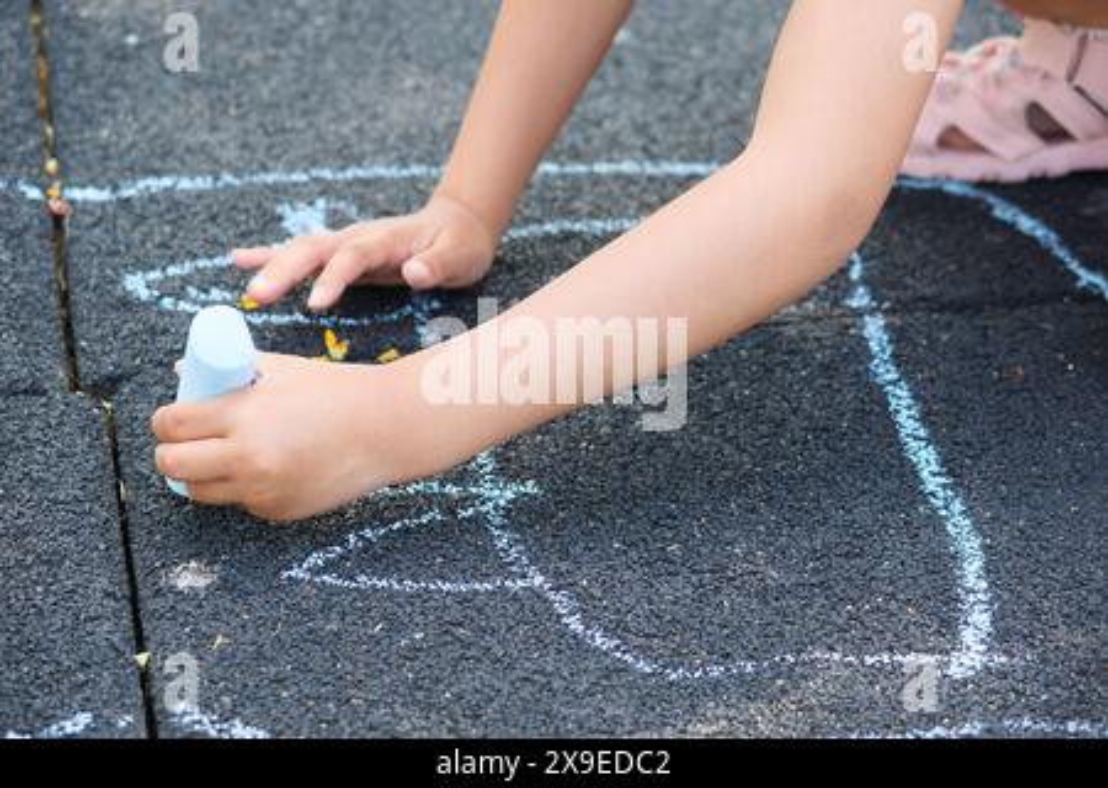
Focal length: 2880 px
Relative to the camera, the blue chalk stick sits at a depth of 1.20 m.
